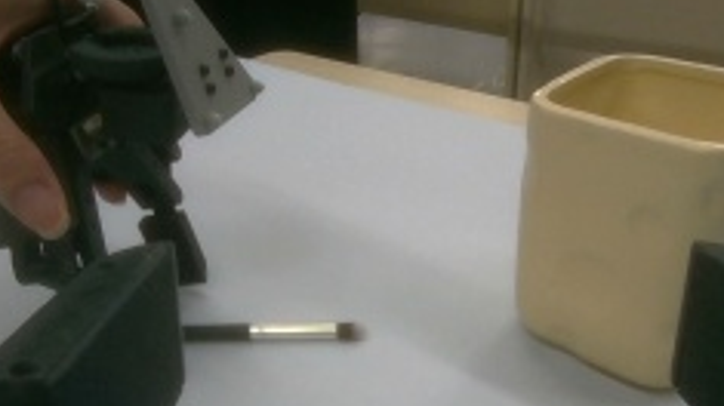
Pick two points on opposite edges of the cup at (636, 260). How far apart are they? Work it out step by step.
Physical size ≈ 13.4 cm
Endpoints: (614, 375), (677, 61)
Size in pixels = sqrt((677 - 614)^2 + (375 - 61)^2) = 320 px
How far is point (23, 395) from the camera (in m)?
0.061
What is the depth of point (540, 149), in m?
0.254
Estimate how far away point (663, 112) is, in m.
0.290
